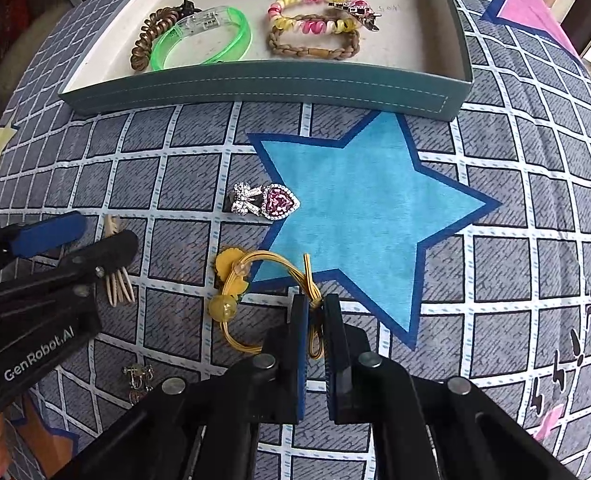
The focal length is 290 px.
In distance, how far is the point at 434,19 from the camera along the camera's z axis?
138 mm

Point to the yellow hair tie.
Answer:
(244, 286)

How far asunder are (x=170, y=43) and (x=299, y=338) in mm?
209

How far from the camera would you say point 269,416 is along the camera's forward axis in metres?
0.064

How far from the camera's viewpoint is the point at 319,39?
145mm

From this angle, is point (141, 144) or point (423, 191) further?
point (141, 144)

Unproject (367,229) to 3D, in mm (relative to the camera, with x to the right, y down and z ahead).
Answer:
(30, -4, 120)

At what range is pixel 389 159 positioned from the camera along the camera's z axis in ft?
0.414

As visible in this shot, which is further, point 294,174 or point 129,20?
point 129,20

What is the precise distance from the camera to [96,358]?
12.7 centimetres

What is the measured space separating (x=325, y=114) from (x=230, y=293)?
3.77 inches

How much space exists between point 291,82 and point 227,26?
0.307 ft

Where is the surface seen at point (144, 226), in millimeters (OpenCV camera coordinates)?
(-79, -7, 138)

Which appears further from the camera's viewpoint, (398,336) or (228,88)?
(228,88)

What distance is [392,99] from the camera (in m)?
0.121

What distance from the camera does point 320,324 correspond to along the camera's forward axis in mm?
109

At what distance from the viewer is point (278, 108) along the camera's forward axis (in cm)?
14.0

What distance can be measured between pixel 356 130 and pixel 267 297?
0.088 meters
